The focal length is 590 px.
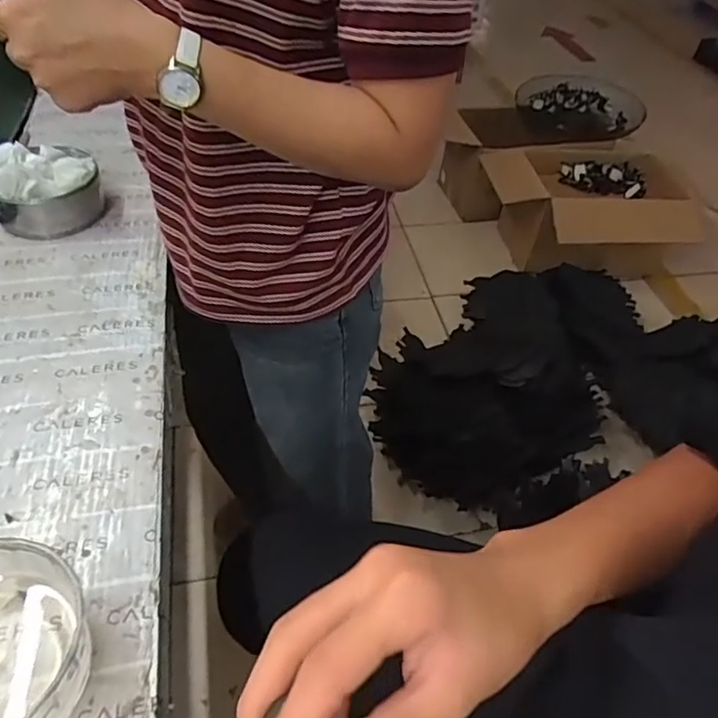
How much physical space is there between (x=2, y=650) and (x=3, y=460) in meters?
0.16

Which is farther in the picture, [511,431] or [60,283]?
[511,431]

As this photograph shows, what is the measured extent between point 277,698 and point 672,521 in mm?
240

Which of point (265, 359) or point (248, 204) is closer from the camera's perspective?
point (248, 204)

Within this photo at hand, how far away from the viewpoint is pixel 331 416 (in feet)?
2.57

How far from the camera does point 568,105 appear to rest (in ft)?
7.66

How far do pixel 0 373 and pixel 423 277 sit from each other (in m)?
1.65

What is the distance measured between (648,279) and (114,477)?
2.11 m

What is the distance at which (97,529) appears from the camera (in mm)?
459

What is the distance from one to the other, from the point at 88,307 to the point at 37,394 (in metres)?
0.12

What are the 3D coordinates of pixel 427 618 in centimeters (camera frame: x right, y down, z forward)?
(2.8, 10.4, 24.3)

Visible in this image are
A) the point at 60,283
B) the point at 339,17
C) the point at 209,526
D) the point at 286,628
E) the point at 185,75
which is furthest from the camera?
the point at 209,526

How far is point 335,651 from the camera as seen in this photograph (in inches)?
9.24

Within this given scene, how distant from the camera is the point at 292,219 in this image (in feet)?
1.88

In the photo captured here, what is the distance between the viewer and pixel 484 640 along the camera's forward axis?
0.834 ft

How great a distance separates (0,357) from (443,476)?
3.363ft

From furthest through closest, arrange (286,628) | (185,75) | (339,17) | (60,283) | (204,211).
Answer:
(60,283), (204,211), (339,17), (185,75), (286,628)

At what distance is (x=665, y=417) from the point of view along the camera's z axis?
1.49 metres

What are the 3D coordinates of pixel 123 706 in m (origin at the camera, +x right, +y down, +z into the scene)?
(-0.146, 0.215, 0.385)

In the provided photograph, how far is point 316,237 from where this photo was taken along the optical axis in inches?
23.03

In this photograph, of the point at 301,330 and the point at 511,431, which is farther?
the point at 511,431

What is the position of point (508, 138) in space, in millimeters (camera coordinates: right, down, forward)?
(553, -814, 2129)

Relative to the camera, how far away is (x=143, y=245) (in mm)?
696
